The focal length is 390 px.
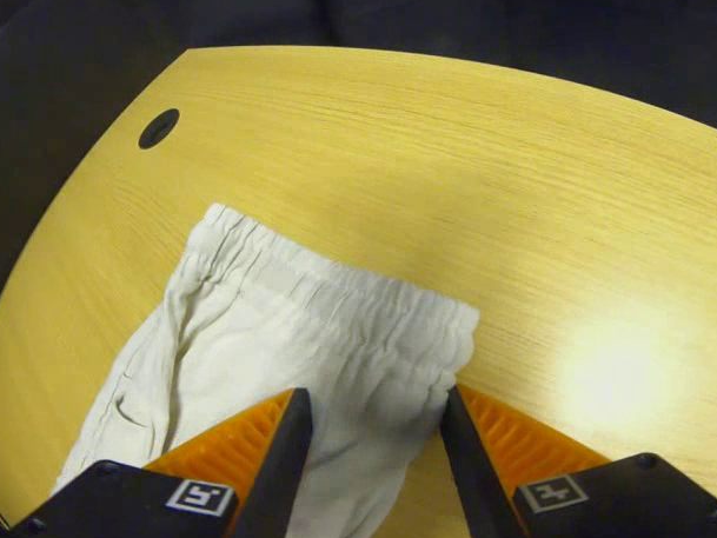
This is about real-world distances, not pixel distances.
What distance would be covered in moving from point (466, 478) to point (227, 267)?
0.176 metres

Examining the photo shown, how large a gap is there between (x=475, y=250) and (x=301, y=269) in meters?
0.090

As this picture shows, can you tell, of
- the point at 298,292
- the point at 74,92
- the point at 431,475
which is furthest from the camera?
the point at 74,92

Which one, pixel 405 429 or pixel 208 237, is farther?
pixel 208 237

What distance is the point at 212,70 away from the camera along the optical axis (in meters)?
0.372

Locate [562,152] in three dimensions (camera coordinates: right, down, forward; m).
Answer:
(0.119, -0.074, 0.186)

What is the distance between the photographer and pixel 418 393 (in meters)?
0.152

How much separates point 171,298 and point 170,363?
45 millimetres

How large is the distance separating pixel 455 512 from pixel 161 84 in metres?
0.567

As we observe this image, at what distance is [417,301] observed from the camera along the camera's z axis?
170mm

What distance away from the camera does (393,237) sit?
0.198 meters

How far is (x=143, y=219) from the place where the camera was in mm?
282

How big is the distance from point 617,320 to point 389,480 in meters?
0.129

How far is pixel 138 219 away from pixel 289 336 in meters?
0.207

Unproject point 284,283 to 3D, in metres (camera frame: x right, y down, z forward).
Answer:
(-0.039, 0.009, 0.197)

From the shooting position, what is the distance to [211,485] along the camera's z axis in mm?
75

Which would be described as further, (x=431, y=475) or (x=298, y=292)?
(x=298, y=292)

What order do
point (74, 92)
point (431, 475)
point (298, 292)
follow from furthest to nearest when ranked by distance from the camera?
point (74, 92) > point (298, 292) > point (431, 475)

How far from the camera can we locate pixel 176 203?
27.7 centimetres

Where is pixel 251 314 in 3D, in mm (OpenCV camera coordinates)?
(-57, 29, 195)

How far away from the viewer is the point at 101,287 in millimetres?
264

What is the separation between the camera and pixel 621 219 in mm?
160

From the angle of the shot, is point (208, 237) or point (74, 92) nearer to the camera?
point (208, 237)
